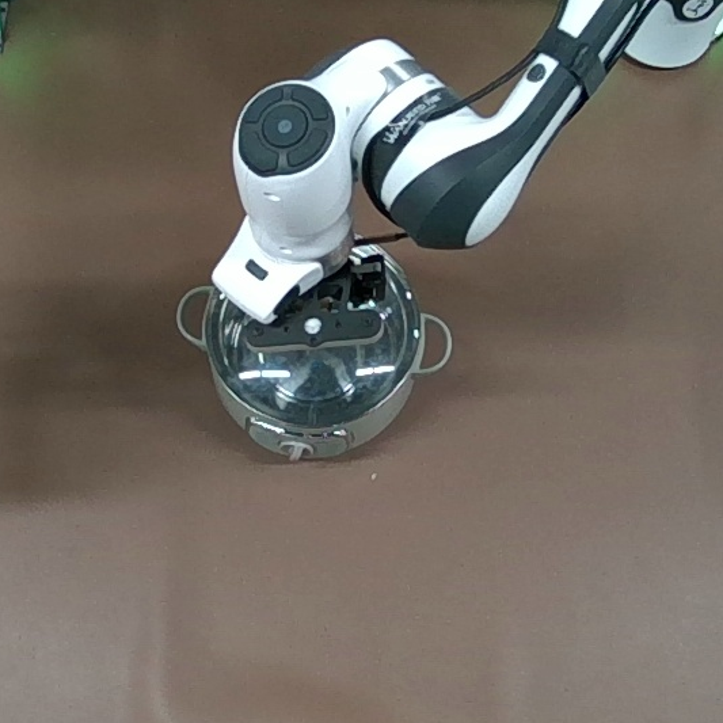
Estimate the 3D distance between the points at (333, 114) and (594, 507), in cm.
65.0
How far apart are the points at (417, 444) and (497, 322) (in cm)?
19.0
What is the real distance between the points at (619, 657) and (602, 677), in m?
0.031
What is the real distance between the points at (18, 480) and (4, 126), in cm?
50.2
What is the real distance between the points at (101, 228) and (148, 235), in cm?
6.5
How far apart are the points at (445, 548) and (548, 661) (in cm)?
16.3
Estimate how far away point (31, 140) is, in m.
1.241
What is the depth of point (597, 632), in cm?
100.3
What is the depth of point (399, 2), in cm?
129.2
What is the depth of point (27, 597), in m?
1.028
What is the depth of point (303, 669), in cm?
99.6
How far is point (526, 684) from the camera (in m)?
0.984
